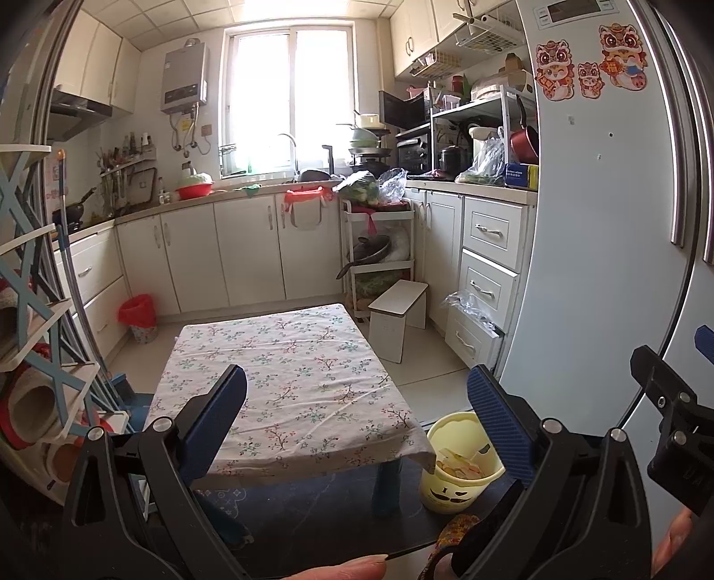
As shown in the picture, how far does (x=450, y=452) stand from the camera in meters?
0.644

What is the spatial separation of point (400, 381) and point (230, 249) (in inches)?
46.06

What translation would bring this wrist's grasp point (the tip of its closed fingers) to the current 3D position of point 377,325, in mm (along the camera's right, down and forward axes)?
(98, 118, 1076)

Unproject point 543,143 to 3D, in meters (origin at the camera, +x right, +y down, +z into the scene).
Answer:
(0.399, -0.312, 0.421)

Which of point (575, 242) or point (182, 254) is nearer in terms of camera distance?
point (575, 242)

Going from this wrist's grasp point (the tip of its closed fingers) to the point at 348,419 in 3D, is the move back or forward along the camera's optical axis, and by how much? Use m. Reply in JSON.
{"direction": "forward", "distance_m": 0.292}

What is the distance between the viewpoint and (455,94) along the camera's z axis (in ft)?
3.645

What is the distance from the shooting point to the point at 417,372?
3.759ft

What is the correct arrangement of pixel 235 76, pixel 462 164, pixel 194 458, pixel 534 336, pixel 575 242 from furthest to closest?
pixel 235 76
pixel 462 164
pixel 534 336
pixel 575 242
pixel 194 458

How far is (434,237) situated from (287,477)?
118.3 cm

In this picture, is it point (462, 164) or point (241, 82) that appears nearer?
point (462, 164)

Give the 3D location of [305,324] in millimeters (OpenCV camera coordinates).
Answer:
(-135, 90, 729)

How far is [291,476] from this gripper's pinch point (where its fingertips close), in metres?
0.333

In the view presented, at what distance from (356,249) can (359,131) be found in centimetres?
81.2

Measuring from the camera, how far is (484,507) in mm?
529

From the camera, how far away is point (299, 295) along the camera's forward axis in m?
1.696

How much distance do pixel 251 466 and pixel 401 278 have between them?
131.1 centimetres

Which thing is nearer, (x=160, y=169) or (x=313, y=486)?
(x=313, y=486)

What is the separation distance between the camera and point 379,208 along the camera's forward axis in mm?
1348

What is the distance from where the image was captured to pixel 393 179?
4.384ft

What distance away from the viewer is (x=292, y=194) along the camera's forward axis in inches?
52.69

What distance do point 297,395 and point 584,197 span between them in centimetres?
66.4

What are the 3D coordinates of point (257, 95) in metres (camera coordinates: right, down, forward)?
(-0.768, -1.520, 1.654)

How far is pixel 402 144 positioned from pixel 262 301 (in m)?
1.386

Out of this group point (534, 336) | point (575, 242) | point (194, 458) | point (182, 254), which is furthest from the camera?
point (182, 254)

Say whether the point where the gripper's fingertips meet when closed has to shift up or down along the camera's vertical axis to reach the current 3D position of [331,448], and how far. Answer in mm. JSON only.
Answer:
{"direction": "down", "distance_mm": 203}

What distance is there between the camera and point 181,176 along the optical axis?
1601 mm
